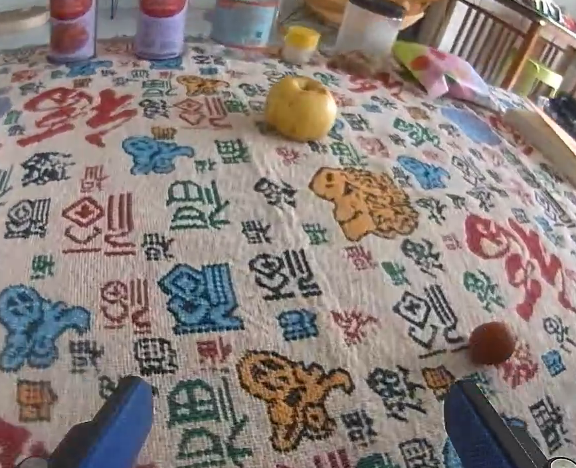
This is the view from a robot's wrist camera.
| greater camera distance (the spot at 328,365, the spot at 296,108) | The spot at 296,108. |
| camera proximity the spot at 499,92 vs the spot at 236,410 | The spot at 236,410. |
| depth excess of the spot at 404,157 over the spot at 139,347 | 206 millimetres. |
